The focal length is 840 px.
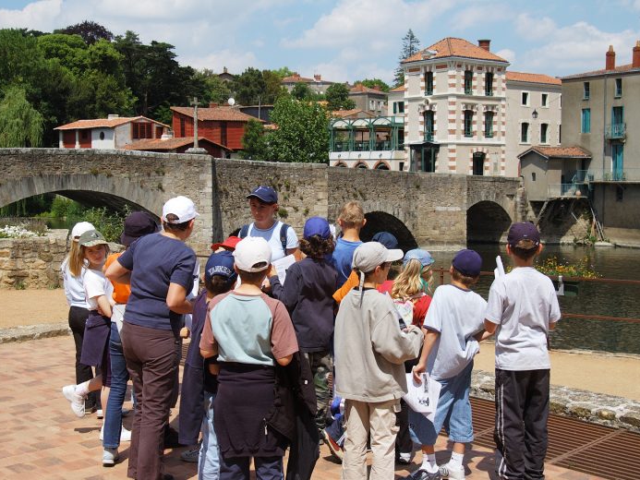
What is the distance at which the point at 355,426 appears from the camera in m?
4.57

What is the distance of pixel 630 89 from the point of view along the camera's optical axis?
39.8 metres

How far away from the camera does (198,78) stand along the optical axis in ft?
236

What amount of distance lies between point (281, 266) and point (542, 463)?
2.19m

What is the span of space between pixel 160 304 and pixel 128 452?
1.22m

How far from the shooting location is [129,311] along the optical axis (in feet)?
15.9

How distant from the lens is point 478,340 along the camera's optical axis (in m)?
5.12

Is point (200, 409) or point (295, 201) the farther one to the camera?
point (295, 201)

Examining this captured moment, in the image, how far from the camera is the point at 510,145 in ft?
156

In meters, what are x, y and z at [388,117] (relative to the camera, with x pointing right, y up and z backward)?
(4.36, 7.82, -53.60)

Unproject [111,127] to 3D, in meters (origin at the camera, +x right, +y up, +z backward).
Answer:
(-12.45, 6.70, -49.72)

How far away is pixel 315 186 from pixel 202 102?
40405mm

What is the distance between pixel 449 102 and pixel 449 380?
132ft

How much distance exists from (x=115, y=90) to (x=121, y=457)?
188 ft

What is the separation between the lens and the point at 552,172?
42310mm

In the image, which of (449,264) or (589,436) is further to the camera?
(449,264)

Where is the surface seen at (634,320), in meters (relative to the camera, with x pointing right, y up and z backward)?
(3.82, -0.98, -10.24)

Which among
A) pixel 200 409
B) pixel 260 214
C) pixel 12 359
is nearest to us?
pixel 200 409

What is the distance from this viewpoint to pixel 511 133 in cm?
4748

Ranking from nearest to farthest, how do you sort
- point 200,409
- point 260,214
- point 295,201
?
point 200,409 < point 260,214 < point 295,201

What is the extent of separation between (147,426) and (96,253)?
5.08ft

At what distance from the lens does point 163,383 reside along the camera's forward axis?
4.82m

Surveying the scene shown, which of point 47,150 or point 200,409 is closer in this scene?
point 200,409
